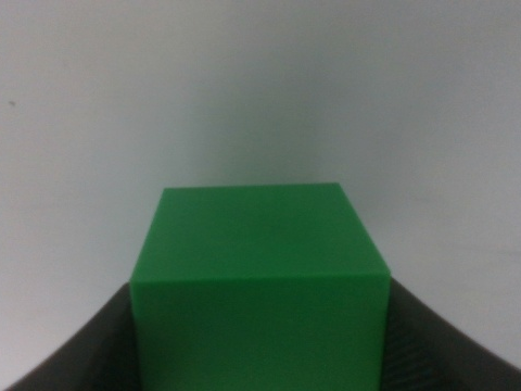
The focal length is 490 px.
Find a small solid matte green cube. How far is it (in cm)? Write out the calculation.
Location: (261, 278)
Opposite edges: (130, 287), (389, 287)
Apparent size = 389 − 130 = 259 px
Actual size ≈ 5.1 cm
Distance from the camera = focal length × actual size ÷ apparent size = 490 × 5.1 ÷ 259 = 9.6 cm
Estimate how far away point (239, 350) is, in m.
0.098
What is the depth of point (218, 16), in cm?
14.0
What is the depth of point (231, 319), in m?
0.096
